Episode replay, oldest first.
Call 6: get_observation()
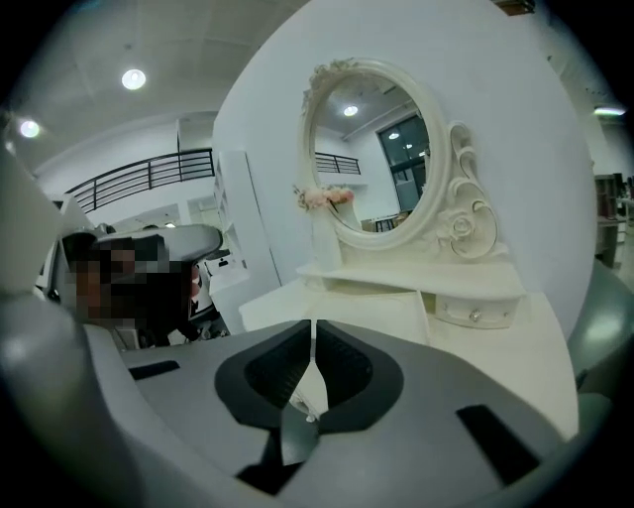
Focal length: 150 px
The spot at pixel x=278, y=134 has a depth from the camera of 68.5 centimetres.
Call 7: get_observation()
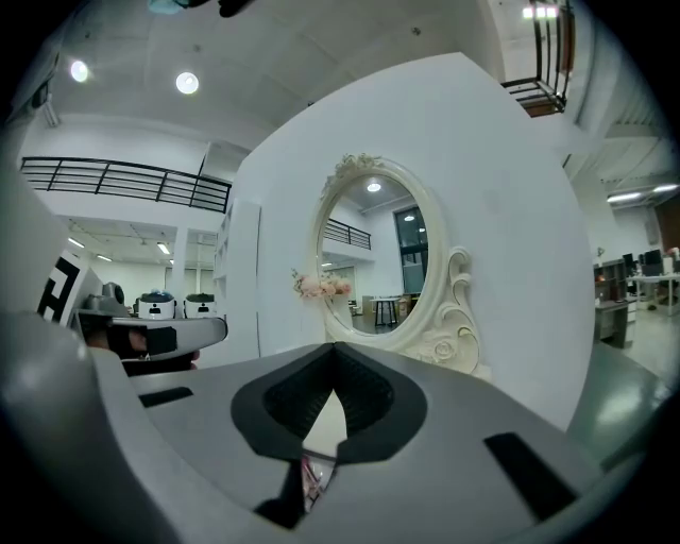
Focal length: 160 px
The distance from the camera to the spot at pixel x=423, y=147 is 38.7 centimetres.
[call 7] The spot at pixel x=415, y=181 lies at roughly 38.0 centimetres from the camera.
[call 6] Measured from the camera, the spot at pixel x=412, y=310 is 23.7 centimetres away.
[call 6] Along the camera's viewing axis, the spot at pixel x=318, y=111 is 46.2 centimetres out.
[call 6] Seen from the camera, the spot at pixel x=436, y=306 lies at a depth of 26.1 centimetres.
